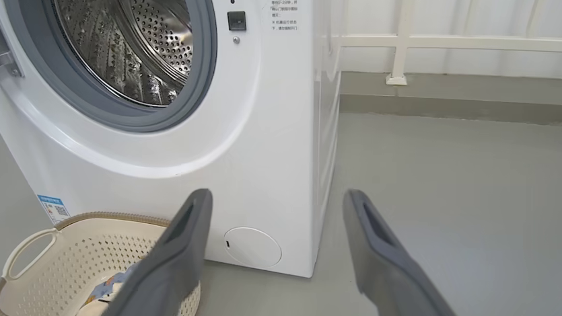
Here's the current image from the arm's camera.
(1) The white railing seen at (509, 44) — depth? No need to be exact.
Solution: 39 inches
(2) how far apart the cream basket seen at (38, 280) and the white washing machine seen at (254, 173)
No need to be exact.
Solution: 16 inches
(3) The point at (396, 58) or the cream basket seen at (38, 280), farther from camera?
Solution: the point at (396, 58)
(4) Between the point at (226, 17) and the white railing seen at (509, 44), how far is it? No need to be exact.
Solution: 39 inches
(5) Give me the depth of the white washing machine seen at (254, 173). No need to be exact.
Solution: 18 inches
